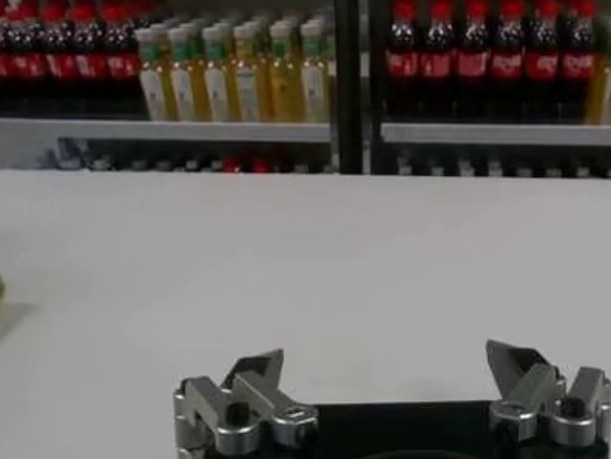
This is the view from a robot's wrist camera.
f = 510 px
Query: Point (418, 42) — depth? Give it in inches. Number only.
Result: 39.8
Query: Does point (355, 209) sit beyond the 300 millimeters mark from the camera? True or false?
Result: true
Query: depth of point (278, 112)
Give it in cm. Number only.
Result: 113.3
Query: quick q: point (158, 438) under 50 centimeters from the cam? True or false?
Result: true
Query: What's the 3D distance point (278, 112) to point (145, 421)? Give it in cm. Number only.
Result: 91.2
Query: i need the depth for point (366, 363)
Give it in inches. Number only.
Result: 12.6
